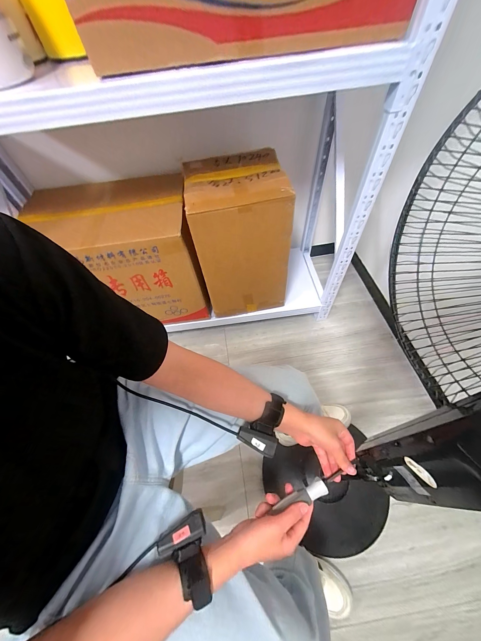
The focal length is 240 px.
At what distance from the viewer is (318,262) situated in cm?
142.7

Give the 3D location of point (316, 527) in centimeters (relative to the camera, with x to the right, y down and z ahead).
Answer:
(23.7, 64.3, 74.4)

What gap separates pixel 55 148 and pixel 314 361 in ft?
4.317

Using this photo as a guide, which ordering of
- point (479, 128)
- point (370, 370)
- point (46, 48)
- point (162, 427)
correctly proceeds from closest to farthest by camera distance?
point (479, 128) < point (162, 427) < point (46, 48) < point (370, 370)

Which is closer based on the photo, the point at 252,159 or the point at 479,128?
the point at 479,128

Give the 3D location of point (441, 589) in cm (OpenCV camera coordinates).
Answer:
(59.1, 79.0, 70.1)

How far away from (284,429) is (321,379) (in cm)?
69.4

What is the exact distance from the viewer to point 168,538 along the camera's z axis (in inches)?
13.76

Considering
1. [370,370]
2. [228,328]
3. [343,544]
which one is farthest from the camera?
[228,328]

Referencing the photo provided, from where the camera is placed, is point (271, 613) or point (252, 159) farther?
point (252, 159)

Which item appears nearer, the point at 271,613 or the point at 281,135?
the point at 271,613

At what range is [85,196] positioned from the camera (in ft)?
3.202

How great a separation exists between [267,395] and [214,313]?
681mm

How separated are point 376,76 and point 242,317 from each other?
0.823m

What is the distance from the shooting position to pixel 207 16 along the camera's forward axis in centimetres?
41.7

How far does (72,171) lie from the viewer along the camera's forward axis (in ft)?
2.992

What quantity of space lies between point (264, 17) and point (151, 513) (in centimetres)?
86.9

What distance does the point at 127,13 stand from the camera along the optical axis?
42.9 centimetres

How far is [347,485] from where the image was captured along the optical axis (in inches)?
30.30

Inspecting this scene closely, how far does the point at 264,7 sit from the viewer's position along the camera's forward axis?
0.411 meters

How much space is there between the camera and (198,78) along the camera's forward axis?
1.492ft

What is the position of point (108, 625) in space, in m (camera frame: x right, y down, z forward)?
(-0.152, 0.351, 0.275)

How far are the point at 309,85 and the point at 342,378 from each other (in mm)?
971
